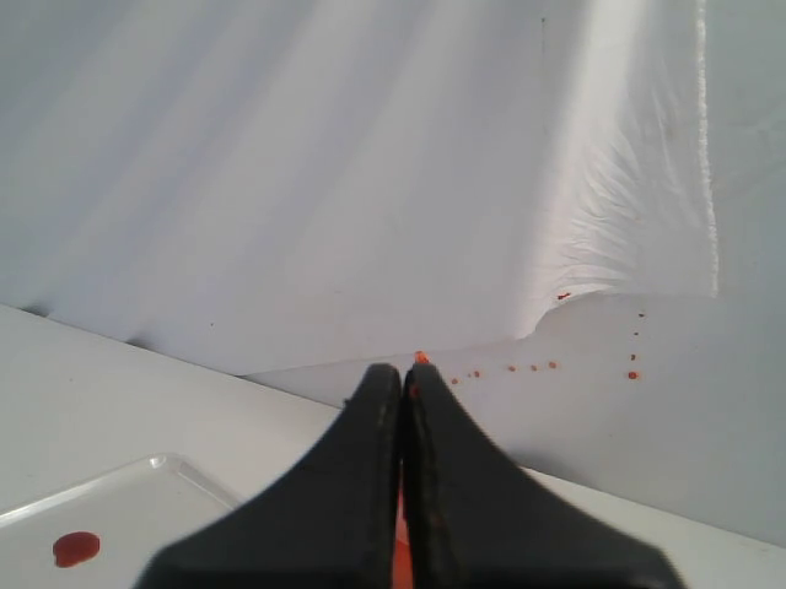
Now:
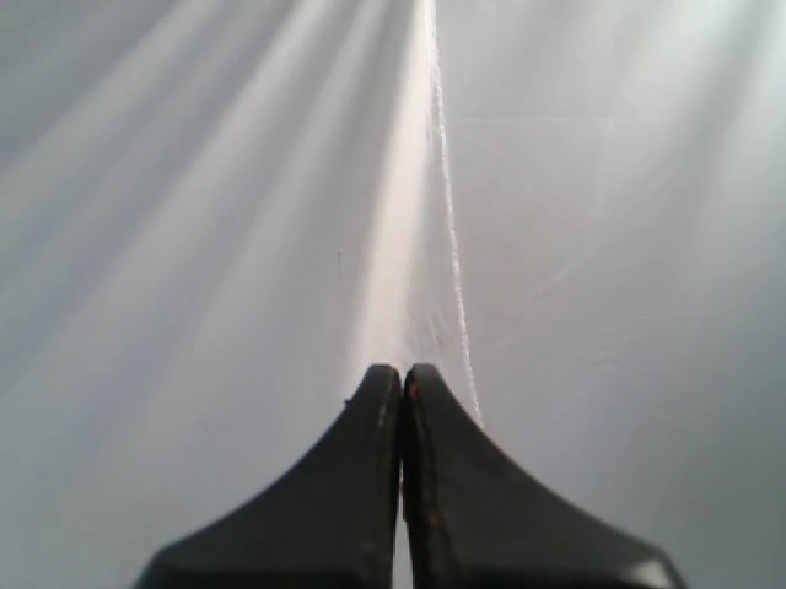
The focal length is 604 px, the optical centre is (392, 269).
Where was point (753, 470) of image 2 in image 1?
out of view
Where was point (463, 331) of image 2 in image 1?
[702, 114]
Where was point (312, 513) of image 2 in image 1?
on the gripper
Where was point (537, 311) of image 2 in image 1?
out of view
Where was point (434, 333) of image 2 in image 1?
[661, 117]
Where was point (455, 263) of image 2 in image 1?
[700, 22]
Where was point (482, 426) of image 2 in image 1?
[712, 230]
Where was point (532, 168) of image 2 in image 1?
out of view
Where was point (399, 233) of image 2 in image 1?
out of view
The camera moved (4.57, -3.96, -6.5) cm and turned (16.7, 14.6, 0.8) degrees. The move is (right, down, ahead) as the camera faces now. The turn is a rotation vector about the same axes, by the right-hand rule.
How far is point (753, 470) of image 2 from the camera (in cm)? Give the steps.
Same point in image 1: out of view, so can't triangulate
Depth ~ 63.1 cm
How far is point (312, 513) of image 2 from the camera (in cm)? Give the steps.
Same point in image 1: it moves with the camera, so can't triangulate
Depth ~ 6.5 cm
